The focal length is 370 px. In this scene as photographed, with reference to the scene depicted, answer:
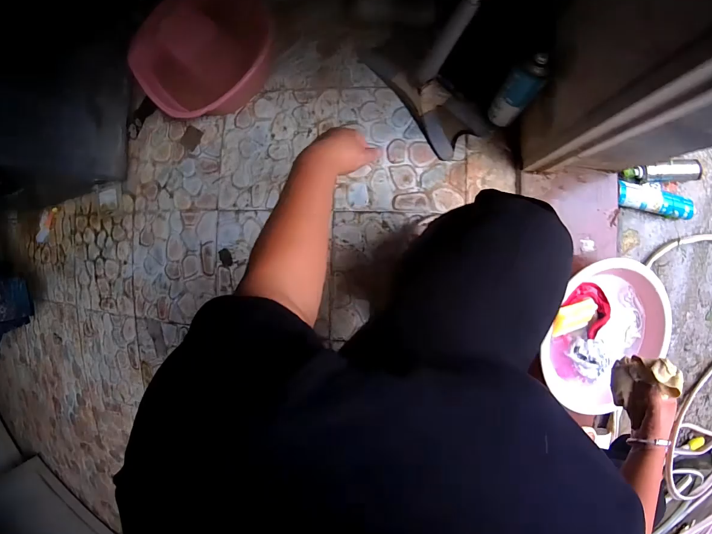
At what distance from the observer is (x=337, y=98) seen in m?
0.811

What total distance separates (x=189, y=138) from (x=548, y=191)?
2.919ft

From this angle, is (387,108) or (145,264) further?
(145,264)

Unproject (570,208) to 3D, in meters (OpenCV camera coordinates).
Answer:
(0.490, -0.134, 0.746)

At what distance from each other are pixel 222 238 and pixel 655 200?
110.6 cm

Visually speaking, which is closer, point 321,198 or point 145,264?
point 321,198

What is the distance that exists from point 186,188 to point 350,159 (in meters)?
0.617

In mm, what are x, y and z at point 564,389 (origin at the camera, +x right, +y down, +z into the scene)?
(465, 283, 715)

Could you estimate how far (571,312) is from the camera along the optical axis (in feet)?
2.197

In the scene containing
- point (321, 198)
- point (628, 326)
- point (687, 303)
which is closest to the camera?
point (321, 198)

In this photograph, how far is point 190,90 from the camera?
2.522 ft

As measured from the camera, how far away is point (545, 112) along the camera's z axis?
1.929 feet

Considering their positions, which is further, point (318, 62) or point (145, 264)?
point (145, 264)

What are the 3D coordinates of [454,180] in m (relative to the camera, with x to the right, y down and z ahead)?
(0.216, -0.192, 0.790)

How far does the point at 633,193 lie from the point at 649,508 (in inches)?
28.90

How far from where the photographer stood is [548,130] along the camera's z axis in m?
0.588

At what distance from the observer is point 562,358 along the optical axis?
0.730 meters

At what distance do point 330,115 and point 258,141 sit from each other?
0.183 metres

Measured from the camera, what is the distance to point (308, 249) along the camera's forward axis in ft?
1.196

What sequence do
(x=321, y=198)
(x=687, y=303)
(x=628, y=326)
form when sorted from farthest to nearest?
(x=687, y=303) > (x=628, y=326) > (x=321, y=198)

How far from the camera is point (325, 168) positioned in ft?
1.344

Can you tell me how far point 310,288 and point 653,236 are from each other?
37.67 inches

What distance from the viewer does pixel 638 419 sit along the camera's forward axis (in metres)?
0.383
